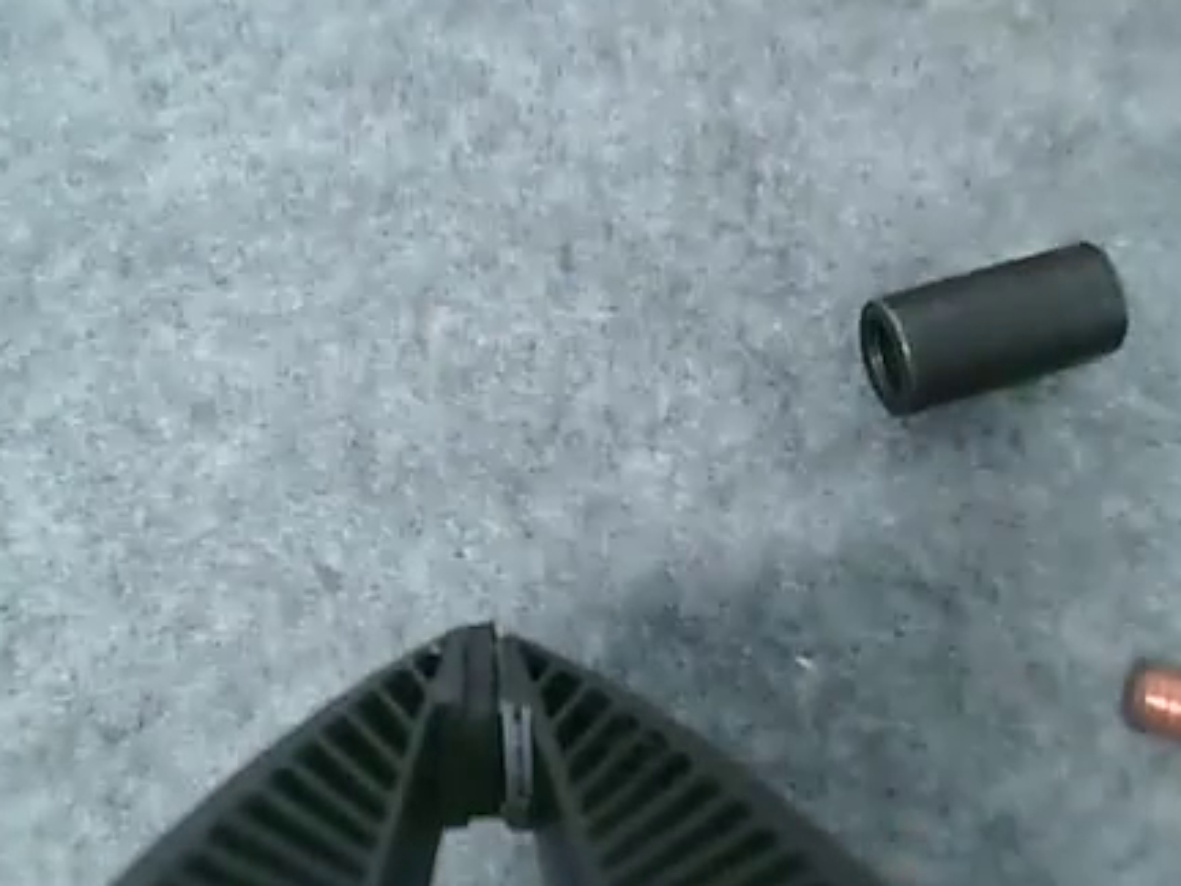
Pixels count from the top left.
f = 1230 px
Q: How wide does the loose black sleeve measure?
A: About 1.8 cm.
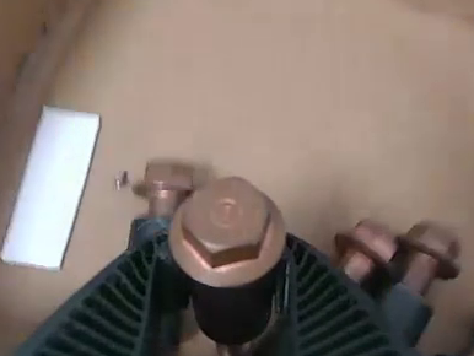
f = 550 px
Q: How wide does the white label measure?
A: About 2.0 cm.
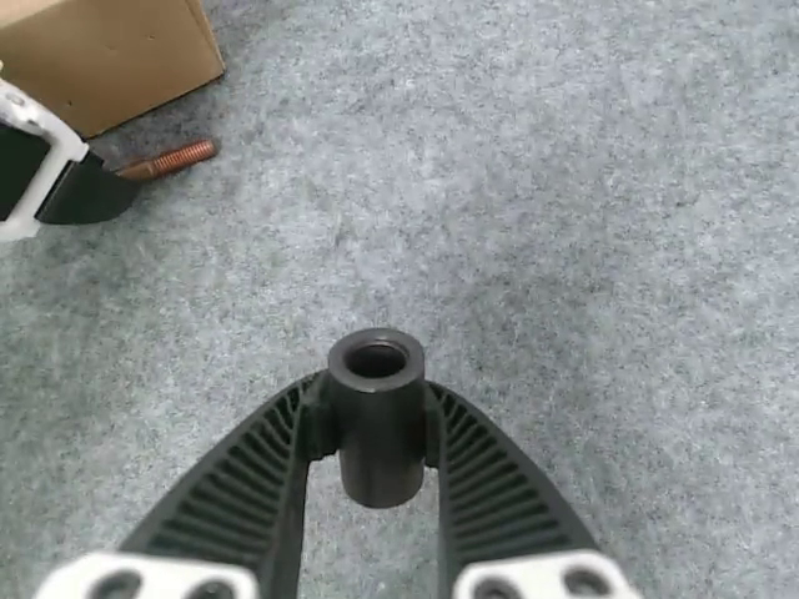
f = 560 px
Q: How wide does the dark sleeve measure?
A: About 2.0 cm.
